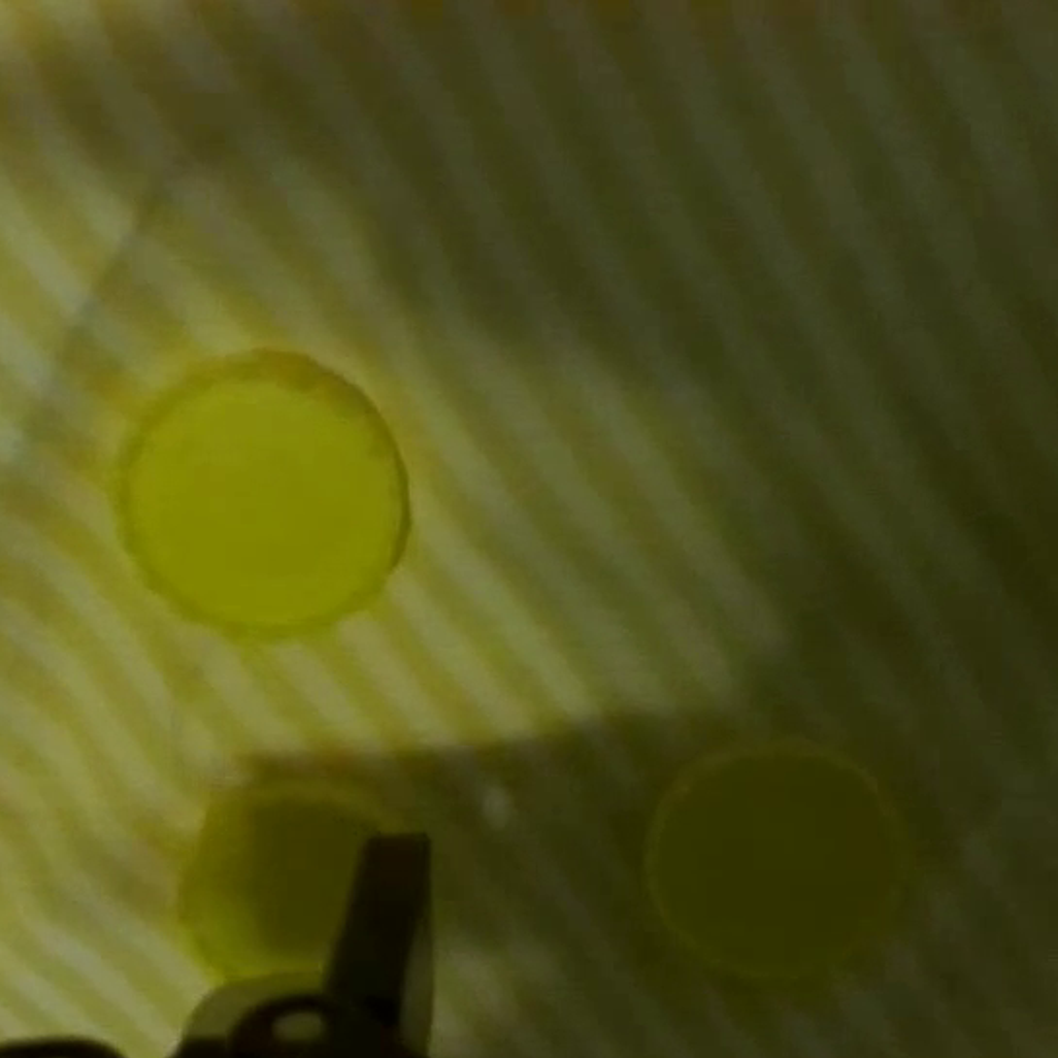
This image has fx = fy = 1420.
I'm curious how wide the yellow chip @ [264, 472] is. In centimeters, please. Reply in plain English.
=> The width of the yellow chip @ [264, 472] is 3.2cm.
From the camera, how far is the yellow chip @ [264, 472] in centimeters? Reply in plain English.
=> In camera coordinates, the yellow chip @ [264, 472] has a depth of 15.8cm.
